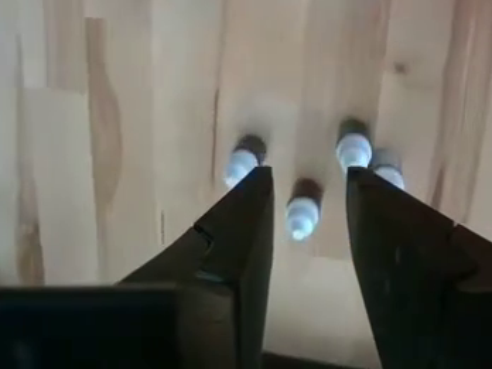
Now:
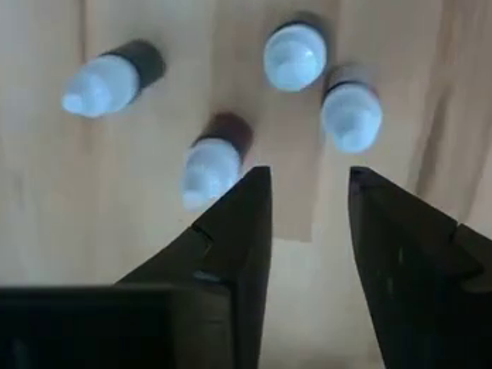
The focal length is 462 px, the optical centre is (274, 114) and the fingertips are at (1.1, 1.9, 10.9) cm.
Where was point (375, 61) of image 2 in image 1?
[398, 149]
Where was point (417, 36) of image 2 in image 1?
[424, 134]
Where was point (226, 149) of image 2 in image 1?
[312, 203]
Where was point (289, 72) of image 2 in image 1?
[348, 159]
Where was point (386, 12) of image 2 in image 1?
[405, 120]
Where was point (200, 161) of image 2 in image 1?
[297, 212]
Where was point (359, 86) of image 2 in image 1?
[390, 168]
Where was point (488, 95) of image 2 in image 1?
[469, 170]
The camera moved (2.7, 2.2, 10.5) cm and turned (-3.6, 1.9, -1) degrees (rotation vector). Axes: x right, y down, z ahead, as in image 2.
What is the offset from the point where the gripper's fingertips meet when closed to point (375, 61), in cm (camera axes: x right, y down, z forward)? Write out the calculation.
In image 1: (398, 149)
Lens distortion: small
Without the rotation = (398, 149) rotated by (3.6, -1.9, 1) degrees = (381, 122)
Disparity in y = 122 - 61 = 61 px
Pixels from centre = 122 - 114 = 8 px
Depth = (focal length × move down - pixels from centre × move ahead) / disparity = (462 × 2.2 - 8 × 10.5) / 61 = (1016.4 - 84) / 61 = 932.4 / 61 = 15.3 cm
Right of the camera = (x - centre x) × depth / focal length = (375 - 274) × 15.3 / 462 = 3.3 cm
Down from the camera = (y - centre y) × depth / focal length = (61 - 114) × 15.3 / 462 = -1.8 cm
From the fingertips = (right, down, depth) - fingertips = (3.3, -1.8, 15.3) - (1.1, 1.9, 10.9) = (2.2, -3.7, 4.4) cm
Between the fingers? no
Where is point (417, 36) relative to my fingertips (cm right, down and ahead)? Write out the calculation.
In image 1: (424, 134)
Lens distortion: small
Without the rotation = (424, 134) rotated by (3.6, -1.9, 1) degrees = (407, 107)
Disparity in y = 107 - 36 = 71 px
Pixels from centre = 107 - 114 = -7 px
Depth = (focal length × move down - pixels from centre × move ahead) / disparity = (462 × 2.2 - (-7) × 10.5) / 71 = (1016.4 - (-73.5)) / 71 = 1089.9 / 71 = 15.4 cm
Right of the camera = (x - centre x) × depth / focal length = (417 - 274) × 15.4 / 462 = 4.8 cm
Down from the camera = (y - centre y) × depth / focal length = (36 - 114) × 15.4 / 462 = -2.6 cm
From the fingertips = (right, down, depth) - fingertips = (4.8, -2.6, 15.4) - (1.1, 1.9, 10.9) = (3.7, -4.5, 4.5) cm
Between the fingers? no
